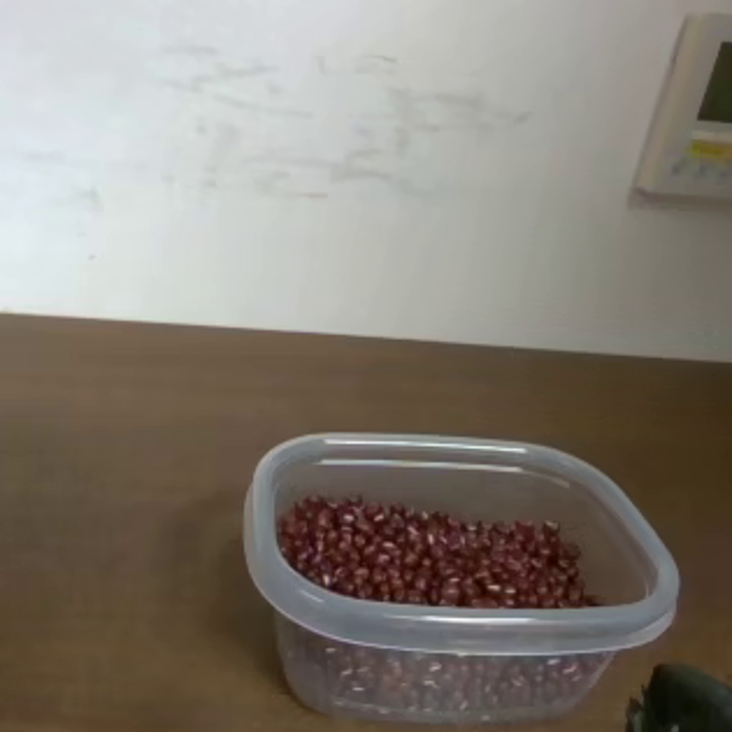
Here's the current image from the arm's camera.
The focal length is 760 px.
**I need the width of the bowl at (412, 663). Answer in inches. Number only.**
6.1

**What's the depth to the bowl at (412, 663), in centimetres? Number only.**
26.5

